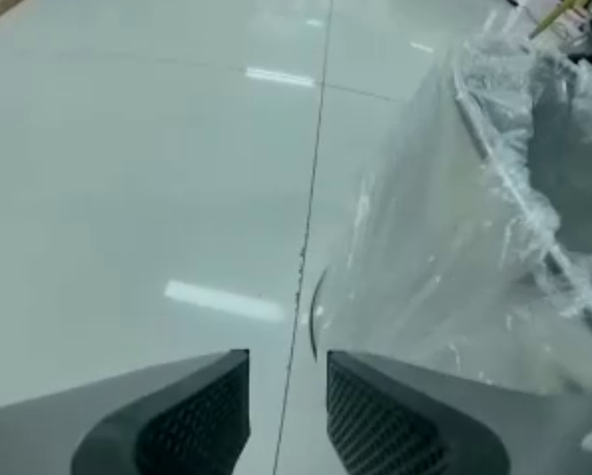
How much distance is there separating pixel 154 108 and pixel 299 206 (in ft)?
1.074

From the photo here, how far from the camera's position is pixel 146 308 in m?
0.331

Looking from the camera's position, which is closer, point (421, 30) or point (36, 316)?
point (36, 316)

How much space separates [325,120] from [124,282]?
0.427 meters

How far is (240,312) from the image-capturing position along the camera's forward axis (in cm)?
34.8

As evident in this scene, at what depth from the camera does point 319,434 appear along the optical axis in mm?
298

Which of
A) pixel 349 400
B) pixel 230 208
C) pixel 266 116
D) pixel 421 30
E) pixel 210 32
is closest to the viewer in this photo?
pixel 349 400

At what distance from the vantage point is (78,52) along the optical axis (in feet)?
1.795

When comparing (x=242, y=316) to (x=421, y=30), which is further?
(x=421, y=30)

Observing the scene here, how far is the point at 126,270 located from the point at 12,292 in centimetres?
16.4

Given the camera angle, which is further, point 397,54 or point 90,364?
point 397,54

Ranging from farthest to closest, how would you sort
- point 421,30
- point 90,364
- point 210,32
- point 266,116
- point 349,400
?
point 421,30 → point 210,32 → point 266,116 → point 90,364 → point 349,400

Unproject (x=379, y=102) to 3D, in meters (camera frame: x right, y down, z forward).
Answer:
(0.178, -0.281, 0.586)

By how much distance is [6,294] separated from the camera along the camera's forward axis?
0.979 feet

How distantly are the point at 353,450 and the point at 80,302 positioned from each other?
36.1cm

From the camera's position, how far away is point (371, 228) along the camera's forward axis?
43.1 centimetres

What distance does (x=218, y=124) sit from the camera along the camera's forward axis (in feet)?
1.600

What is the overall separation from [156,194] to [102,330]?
0.197 metres

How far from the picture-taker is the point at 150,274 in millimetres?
350

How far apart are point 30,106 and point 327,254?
0.640m

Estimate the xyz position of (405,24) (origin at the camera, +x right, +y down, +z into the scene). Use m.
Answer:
(0.376, -0.705, 0.841)

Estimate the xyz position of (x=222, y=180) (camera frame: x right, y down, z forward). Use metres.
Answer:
(-0.110, -0.084, 0.433)

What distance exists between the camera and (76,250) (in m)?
0.345
